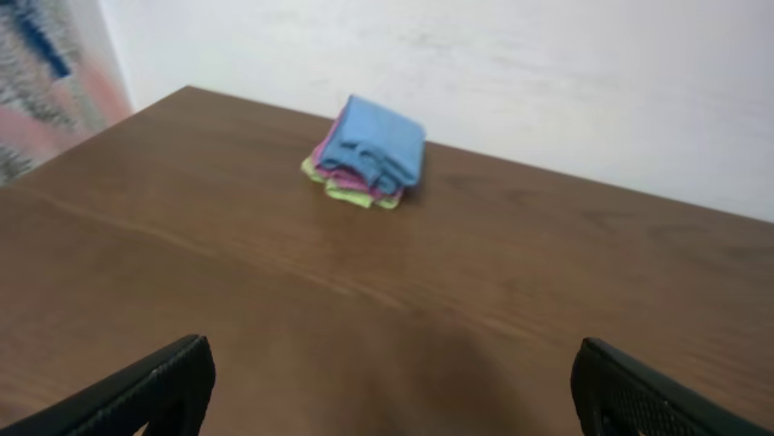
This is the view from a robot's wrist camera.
Query: Checking: how far is the yellow-green cloth at x=358, y=198 from my camera right now in metres? Return JSON.
Result: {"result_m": 0.509}
Query: How big is the sideways gap from the hand to the blue cloth at x=375, y=145, and which way in metres? Return JSON. Count right as positive.
Result: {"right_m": -0.017}
Query: So is the yellow-green cloth at x=358, y=198 left of the fingers, or right of them? Return JSON.
Result: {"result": "left"}
